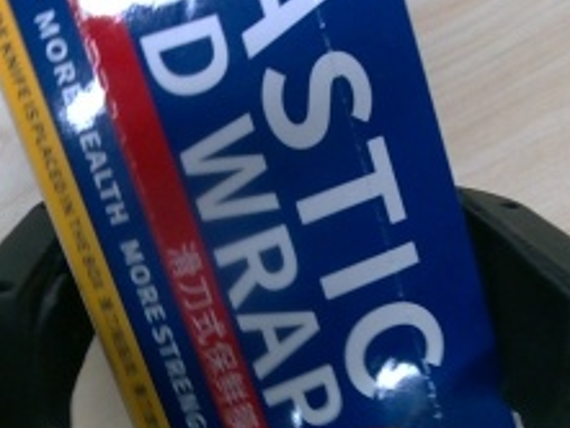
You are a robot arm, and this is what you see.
What depth would a depth sensor at the camera report for the box at (251,179)? Use centimeters.
Answer: 6.8cm
how far away is the surface at (426,168) from the camera in this shot
Use centimeters.
Answer: 7.4cm
What is the distance between the camera and the surface at (411,380)? Use centimeters.
Answer: 7.8cm
Where along the depth axis is the surface at (186,197), counting from the camera? Use centimeters.
Answer: 6.7cm
I'd like the distance from the camera to the surface at (331,305). Use centimeters.
Answer: 7.3cm
How far is the surface at (426,168) to the box at (251,179)? Use centimeters.
Answer: 2.3cm
How far would I have to move to get from the surface at (88,119) to the surface at (331,305) in a straight line? Use centimeters.
Answer: 3.8cm
How far into the scene is the surface at (462,295), counting from the camera? Use centimeters.
Answer: 7.8cm
